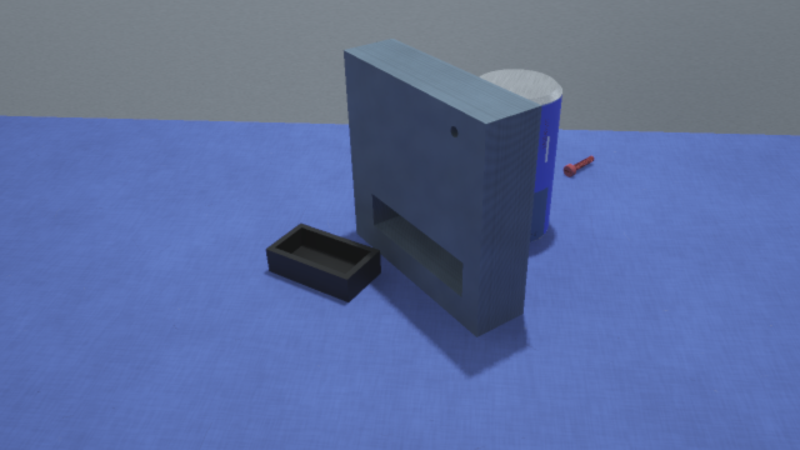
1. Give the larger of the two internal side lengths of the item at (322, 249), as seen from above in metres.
0.06 meters
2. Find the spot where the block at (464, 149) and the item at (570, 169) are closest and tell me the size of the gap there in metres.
0.16 meters
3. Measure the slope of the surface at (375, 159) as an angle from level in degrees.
90°
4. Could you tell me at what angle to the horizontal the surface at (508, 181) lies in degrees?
90°
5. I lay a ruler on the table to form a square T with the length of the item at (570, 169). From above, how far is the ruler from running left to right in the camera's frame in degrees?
49°
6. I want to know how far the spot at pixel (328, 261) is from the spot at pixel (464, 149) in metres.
0.17 meters
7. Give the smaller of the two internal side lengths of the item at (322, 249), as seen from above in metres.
0.03 meters
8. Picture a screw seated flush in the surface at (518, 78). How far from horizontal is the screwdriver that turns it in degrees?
90°
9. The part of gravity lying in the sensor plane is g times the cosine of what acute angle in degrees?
33°
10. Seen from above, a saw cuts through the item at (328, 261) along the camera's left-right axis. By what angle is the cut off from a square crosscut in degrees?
57°
